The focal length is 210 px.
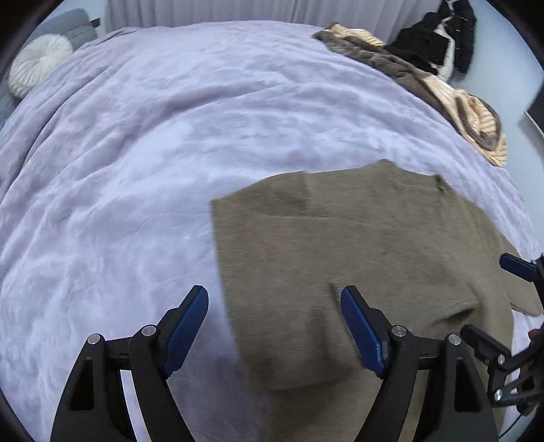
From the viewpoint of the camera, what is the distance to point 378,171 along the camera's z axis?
0.230m

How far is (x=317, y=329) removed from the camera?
154 millimetres

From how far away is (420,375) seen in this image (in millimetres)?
135

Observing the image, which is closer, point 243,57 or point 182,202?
point 182,202

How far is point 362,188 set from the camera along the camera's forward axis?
219mm

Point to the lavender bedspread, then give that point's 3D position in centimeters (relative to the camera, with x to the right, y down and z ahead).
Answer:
(169, 143), at (-13.3, -11.3, 23.1)

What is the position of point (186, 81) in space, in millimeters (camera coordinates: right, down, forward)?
(-163, -284, 300)

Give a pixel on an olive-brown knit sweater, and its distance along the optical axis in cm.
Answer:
(357, 245), 19.0 cm

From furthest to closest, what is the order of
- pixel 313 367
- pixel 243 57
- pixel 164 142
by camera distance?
pixel 243 57 > pixel 164 142 > pixel 313 367

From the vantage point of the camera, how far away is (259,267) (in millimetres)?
173

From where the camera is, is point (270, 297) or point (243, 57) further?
point (243, 57)

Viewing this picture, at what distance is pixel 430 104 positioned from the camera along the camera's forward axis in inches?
14.51

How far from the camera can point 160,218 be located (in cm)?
18.4

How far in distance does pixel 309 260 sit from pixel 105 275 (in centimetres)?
19.8

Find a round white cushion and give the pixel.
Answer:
(37, 64)

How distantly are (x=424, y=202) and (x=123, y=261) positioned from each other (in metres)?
0.361

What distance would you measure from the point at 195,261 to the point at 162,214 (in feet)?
0.197

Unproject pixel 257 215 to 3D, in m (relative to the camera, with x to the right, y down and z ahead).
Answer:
(-0.014, -0.014, 0.192)

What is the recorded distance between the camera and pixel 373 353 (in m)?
0.069

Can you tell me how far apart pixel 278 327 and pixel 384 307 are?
3.86 inches
